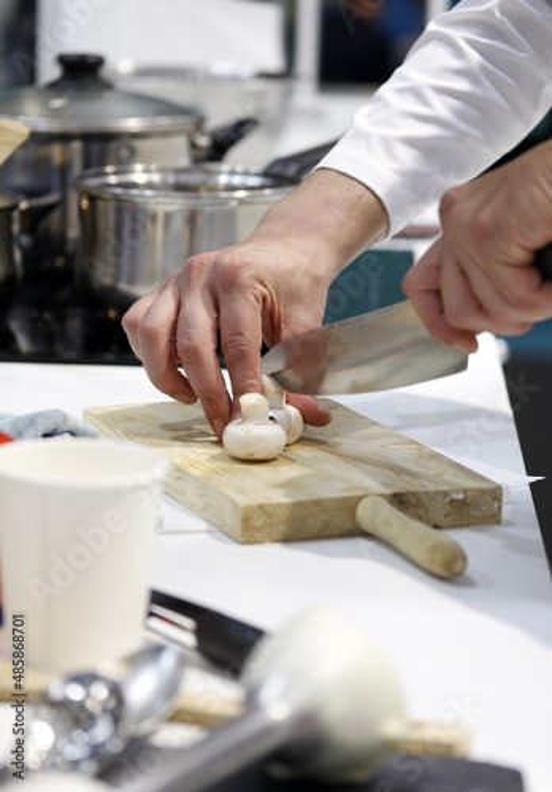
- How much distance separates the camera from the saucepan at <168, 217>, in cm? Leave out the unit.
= 160.8
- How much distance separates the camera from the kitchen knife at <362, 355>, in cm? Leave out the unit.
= 129.8
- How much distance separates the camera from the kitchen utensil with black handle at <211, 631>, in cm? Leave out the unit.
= 97.2
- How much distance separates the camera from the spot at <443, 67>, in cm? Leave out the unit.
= 146.0
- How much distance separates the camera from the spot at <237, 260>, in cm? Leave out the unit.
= 132.9
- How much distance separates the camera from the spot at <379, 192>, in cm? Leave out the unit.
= 143.5
